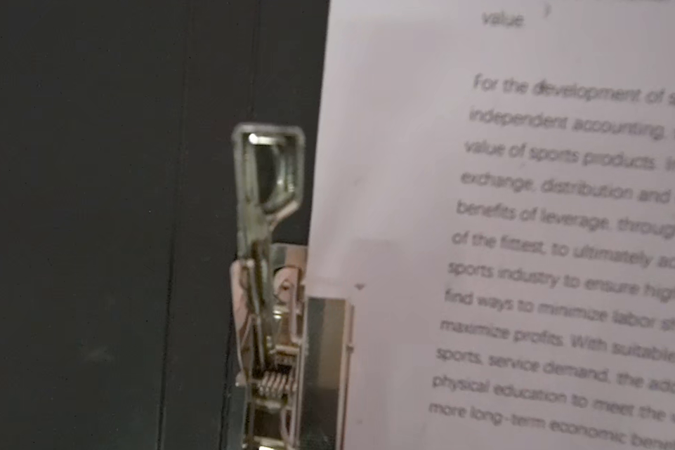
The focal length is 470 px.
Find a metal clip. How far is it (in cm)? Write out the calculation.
Location: (293, 333)
Endpoints: (239, 377), (345, 378)
Size in the image = √((345 − 239)² + (378 − 377)²) = 106 px
Real size ≈ 2.8 cm
Depth = focal length × real size / size in the image = 470 × 2.8 / 106 = 12.4 cm
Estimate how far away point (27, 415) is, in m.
0.142
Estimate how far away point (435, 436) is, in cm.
11.6
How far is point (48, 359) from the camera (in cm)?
13.8
